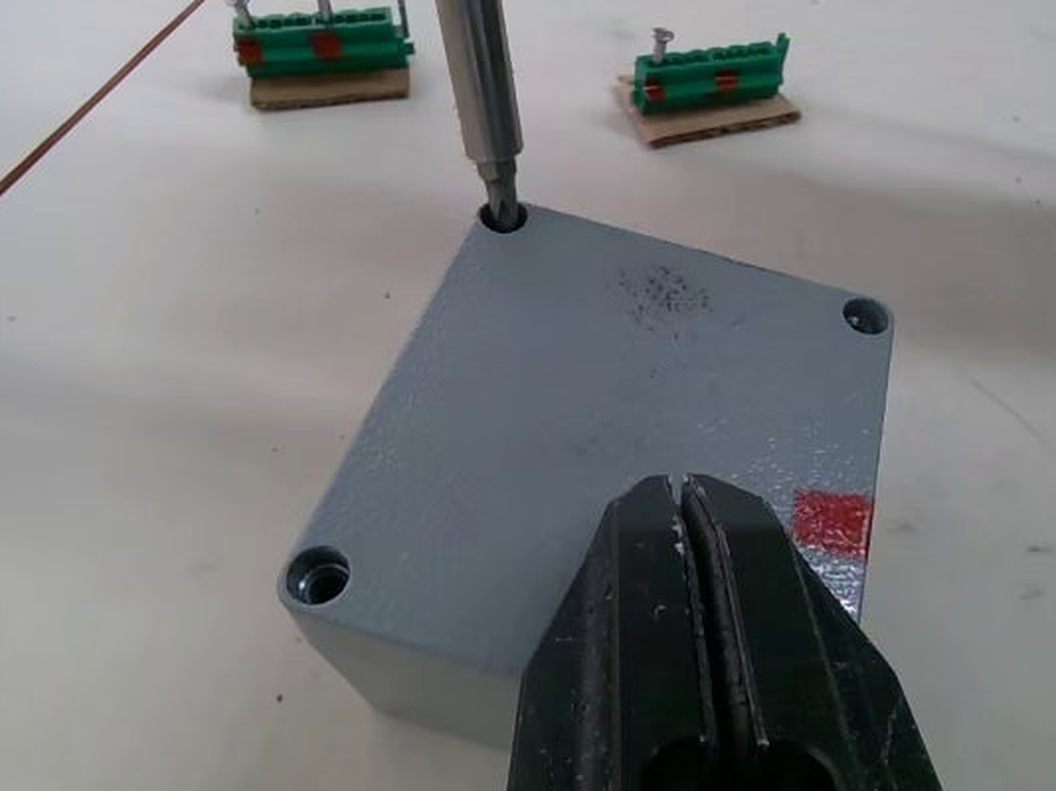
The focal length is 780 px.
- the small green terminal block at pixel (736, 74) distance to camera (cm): 23
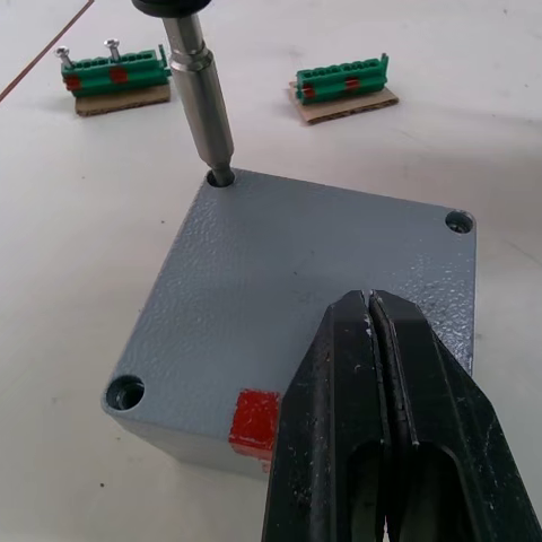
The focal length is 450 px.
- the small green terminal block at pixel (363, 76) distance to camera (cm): 22
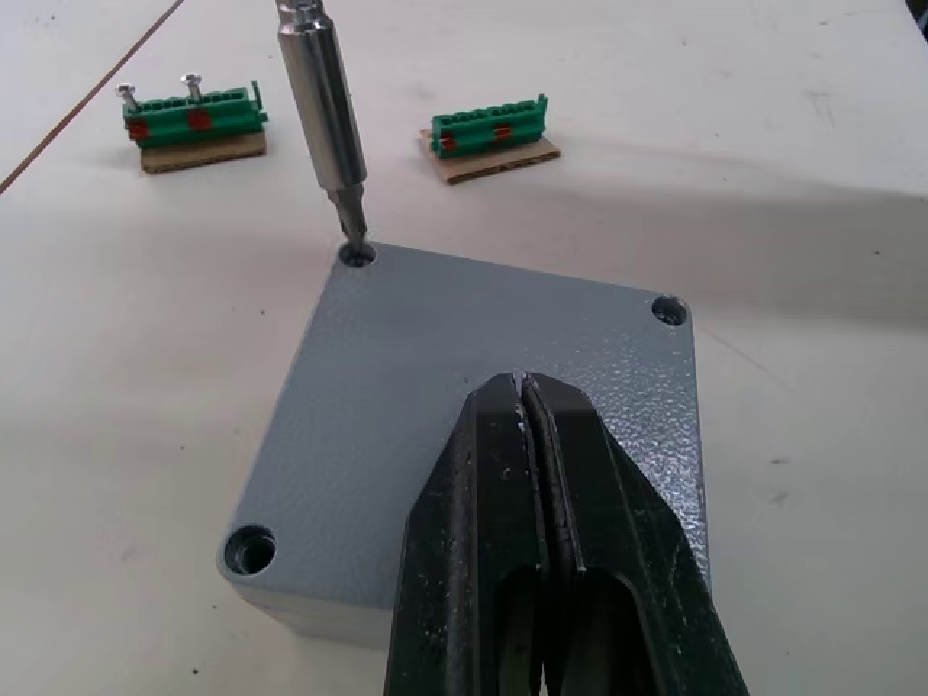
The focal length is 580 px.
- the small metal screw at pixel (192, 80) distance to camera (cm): 20
